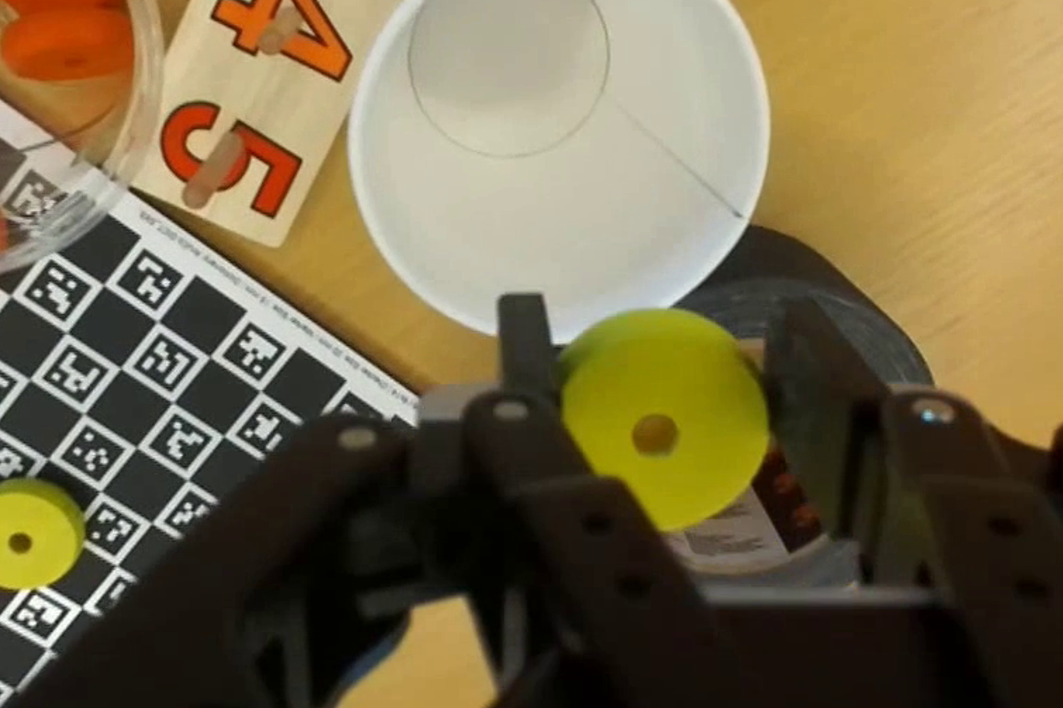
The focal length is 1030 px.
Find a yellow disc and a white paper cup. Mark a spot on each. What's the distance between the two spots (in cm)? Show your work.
Yellow disc: at (668, 421), depth ≈ 15.8 cm
White paper cup: at (561, 111), depth ≈ 31.2 cm
Difference in the image plane ≈ 6.4 cm
Depth difference = 31.2 - 15.8 = 15.4 cm
Distance = sqrt(difference in the image plane^2 + depth difference^2) = sqrt(6.4^2 + 15.4^2) = 16.7 cm
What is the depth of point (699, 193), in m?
0.234
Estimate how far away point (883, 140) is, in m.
0.332
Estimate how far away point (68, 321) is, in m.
0.322
